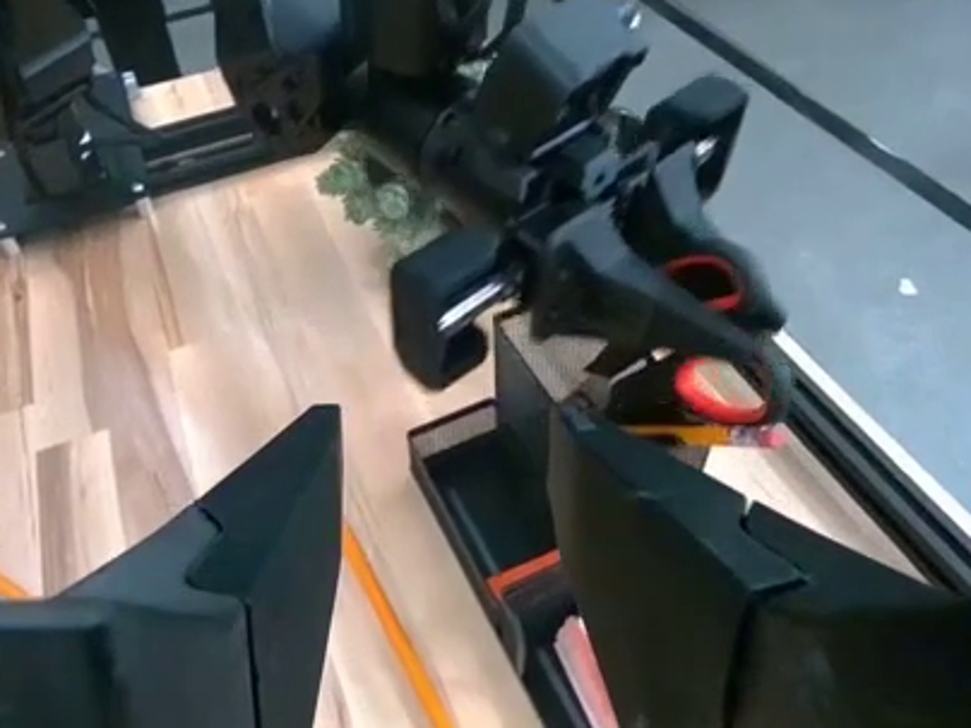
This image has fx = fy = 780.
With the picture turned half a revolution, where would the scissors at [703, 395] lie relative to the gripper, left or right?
Left

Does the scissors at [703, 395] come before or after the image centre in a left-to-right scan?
After

